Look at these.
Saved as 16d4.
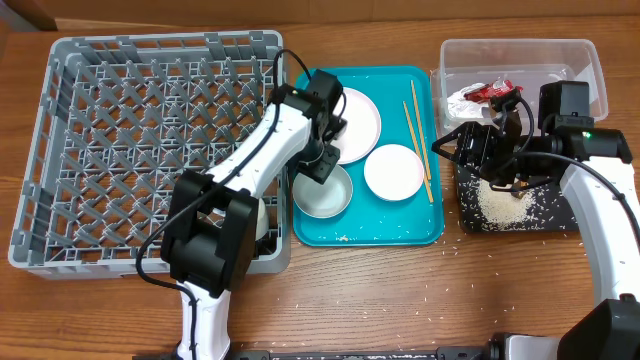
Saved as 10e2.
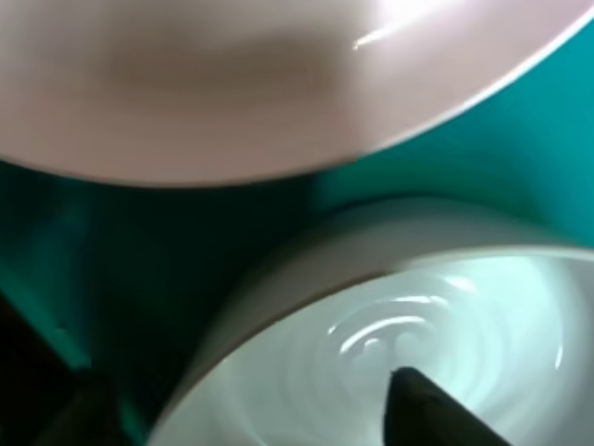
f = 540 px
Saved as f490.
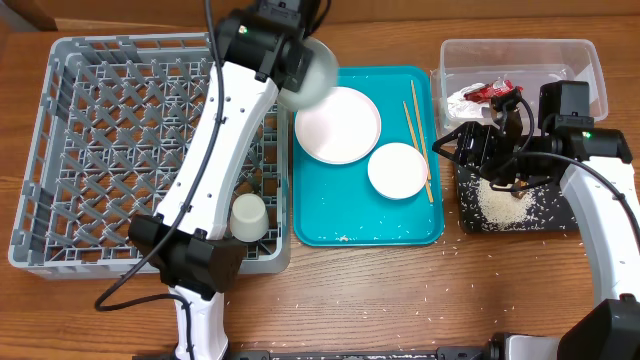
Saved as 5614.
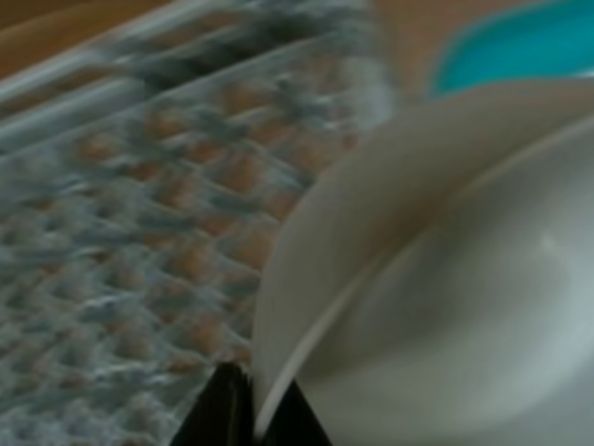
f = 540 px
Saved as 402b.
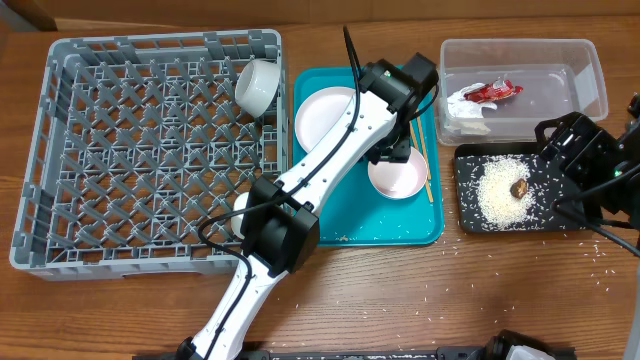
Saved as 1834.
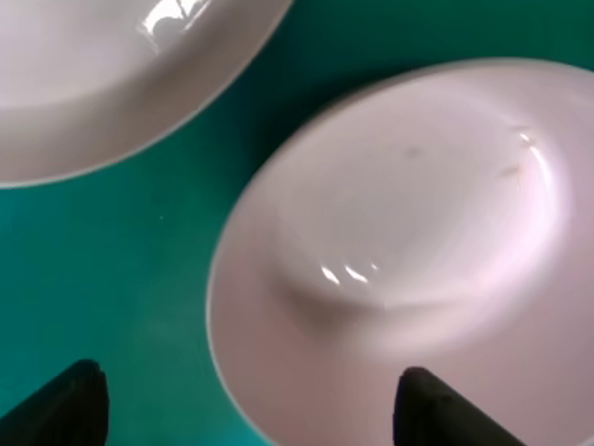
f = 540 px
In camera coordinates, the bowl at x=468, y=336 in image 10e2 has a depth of 13.8 cm.
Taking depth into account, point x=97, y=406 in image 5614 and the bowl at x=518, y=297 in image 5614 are 35.2 cm apart.
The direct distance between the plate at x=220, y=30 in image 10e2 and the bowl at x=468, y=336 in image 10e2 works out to 9.4 cm.
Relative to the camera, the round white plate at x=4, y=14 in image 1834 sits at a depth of 13.7 cm.
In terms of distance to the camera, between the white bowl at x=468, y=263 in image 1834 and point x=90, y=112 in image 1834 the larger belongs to the white bowl at x=468, y=263 in image 1834.
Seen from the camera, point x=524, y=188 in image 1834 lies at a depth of 16.5 cm.
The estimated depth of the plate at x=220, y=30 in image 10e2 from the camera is 9.8 cm.
